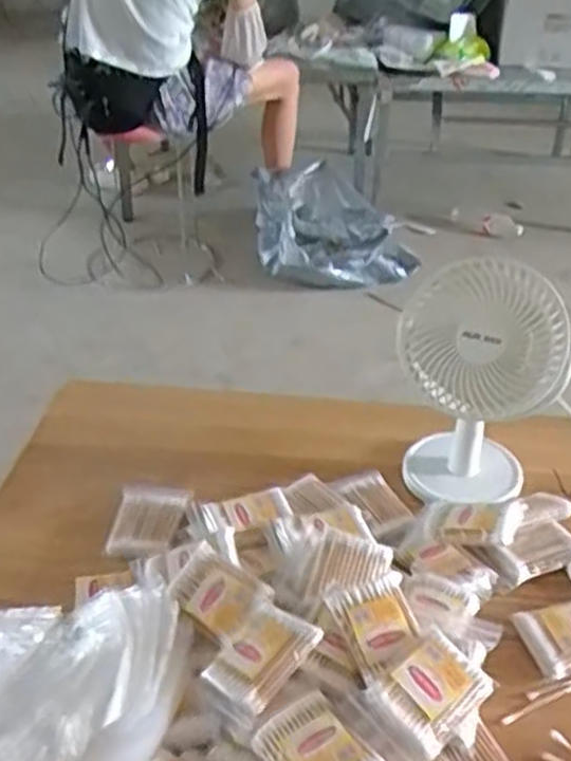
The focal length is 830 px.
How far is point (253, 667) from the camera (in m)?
0.577
